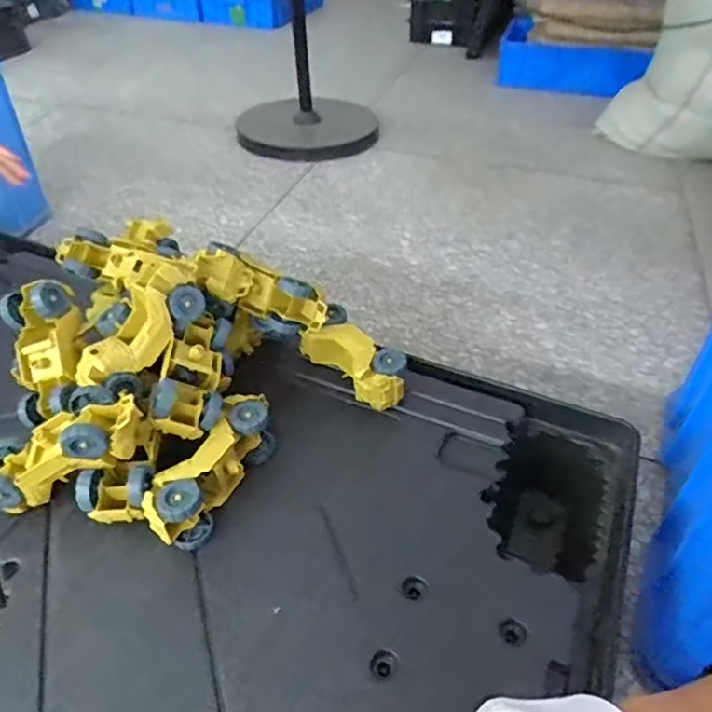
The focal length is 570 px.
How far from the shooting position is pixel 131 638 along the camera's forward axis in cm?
47.8

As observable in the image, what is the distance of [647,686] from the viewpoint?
0.539m

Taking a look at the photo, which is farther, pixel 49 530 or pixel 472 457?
pixel 472 457

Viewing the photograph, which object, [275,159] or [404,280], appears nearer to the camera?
[404,280]

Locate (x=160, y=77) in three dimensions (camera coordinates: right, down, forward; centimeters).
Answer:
(-58.7, -83.6, 171.4)

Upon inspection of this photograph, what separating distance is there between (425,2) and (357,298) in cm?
133.3

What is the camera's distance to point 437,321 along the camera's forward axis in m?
0.965

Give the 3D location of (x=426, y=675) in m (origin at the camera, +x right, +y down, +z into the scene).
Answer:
(0.057, 0.258, 0.461)

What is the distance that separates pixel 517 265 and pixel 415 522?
0.624 metres

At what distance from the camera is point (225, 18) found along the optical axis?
225.4 cm

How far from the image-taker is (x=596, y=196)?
104.3 centimetres

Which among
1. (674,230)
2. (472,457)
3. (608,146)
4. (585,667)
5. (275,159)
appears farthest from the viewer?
(275,159)

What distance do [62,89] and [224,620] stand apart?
1.842 meters

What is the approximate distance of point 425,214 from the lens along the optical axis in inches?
45.40

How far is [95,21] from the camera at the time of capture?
1.622m

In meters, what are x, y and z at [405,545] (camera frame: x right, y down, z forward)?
(0.048, 0.182, 0.547)

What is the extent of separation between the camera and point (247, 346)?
2.388ft

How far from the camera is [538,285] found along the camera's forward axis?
0.995 m

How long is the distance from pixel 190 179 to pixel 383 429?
1028mm

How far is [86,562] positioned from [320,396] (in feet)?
0.973

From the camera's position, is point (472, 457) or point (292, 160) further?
point (292, 160)

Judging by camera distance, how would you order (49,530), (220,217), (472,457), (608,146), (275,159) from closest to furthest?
1. (49,530)
2. (472,457)
3. (608,146)
4. (220,217)
5. (275,159)

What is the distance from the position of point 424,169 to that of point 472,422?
80.9 centimetres
